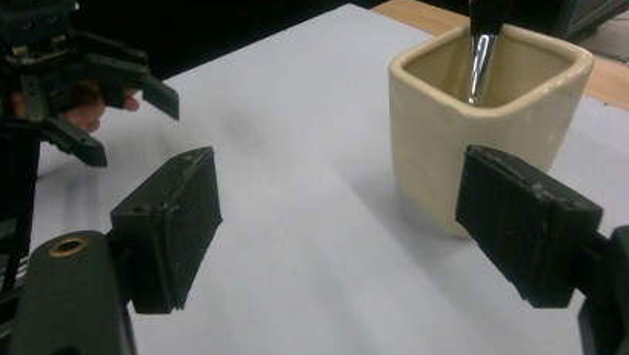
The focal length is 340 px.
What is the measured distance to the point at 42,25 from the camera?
9.71 inches

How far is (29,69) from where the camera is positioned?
0.24 metres

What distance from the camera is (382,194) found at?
0.27m

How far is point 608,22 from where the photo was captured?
5.133 feet

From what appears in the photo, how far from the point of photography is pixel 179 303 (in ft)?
0.24

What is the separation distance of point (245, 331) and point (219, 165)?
0.17m

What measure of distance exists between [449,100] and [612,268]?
11.4 centimetres

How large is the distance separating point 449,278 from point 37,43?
341mm

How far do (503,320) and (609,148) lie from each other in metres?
0.17

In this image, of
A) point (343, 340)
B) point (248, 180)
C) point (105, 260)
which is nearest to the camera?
point (105, 260)

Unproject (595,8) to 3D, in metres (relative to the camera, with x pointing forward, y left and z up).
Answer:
(1.466, -1.244, 0.749)

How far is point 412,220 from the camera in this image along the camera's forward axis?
24.7 cm

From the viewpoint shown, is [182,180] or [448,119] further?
[448,119]

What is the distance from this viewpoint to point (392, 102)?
8.07 inches

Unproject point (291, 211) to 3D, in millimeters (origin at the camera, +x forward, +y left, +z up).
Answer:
(275, 19, -28)

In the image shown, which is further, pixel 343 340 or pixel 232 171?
pixel 232 171

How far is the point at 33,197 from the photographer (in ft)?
1.15

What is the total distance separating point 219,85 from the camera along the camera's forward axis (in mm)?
443

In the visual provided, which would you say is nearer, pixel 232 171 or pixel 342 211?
pixel 342 211

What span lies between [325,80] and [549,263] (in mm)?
359

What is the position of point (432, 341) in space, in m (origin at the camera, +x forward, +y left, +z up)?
(0.188, -0.067, -0.093)

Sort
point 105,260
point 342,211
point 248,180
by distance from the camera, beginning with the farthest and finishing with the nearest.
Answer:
point 248,180 > point 342,211 > point 105,260

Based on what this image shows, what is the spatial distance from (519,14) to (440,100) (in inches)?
61.30
